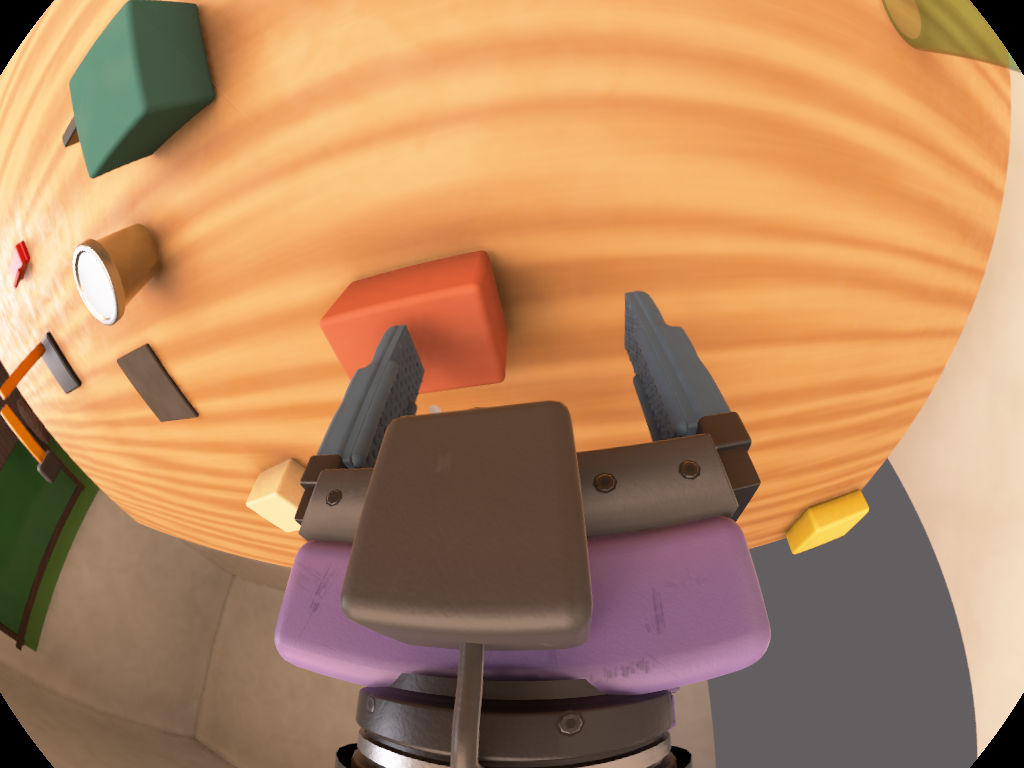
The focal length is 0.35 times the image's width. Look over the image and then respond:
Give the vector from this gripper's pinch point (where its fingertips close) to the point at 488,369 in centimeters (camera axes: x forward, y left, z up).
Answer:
(2.9, 1.5, -1.5)

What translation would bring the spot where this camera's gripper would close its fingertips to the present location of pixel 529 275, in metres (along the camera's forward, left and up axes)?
(0.046, -0.008, 0.041)

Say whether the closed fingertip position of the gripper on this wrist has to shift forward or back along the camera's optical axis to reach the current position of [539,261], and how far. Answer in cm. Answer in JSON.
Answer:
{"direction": "forward", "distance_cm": 4.0}

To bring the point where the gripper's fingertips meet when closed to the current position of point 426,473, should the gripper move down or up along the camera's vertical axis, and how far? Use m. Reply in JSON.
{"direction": "down", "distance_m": 0.035}

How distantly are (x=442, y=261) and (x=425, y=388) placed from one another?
7.1 centimetres

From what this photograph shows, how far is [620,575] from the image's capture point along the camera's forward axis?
52 millimetres

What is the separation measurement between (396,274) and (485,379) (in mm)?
78

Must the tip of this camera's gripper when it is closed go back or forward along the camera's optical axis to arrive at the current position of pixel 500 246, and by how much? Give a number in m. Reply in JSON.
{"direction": "forward", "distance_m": 0.035}

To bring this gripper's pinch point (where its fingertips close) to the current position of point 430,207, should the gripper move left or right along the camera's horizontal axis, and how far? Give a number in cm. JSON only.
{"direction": "left", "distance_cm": 4.6}

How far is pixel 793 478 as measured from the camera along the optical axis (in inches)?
14.10

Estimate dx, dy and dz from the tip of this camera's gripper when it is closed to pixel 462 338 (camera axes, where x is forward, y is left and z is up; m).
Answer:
(0.017, 0.026, 0.000)

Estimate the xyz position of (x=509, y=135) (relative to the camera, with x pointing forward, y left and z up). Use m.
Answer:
(0.150, 0.001, 0.124)

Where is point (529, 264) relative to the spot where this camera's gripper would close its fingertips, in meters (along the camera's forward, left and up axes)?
(0.042, -0.008, 0.046)

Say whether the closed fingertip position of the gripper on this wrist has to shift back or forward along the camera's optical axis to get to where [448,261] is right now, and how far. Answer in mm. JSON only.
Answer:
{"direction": "forward", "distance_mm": 30}

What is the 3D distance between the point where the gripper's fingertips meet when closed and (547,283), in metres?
0.064

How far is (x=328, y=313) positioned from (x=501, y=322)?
9.7 centimetres

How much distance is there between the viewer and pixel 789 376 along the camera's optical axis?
0.247 m

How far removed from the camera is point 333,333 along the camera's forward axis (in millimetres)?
171

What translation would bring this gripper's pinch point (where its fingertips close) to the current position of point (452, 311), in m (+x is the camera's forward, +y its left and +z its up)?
(0.007, 0.030, 0.011)

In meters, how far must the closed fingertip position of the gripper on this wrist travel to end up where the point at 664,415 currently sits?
0.075
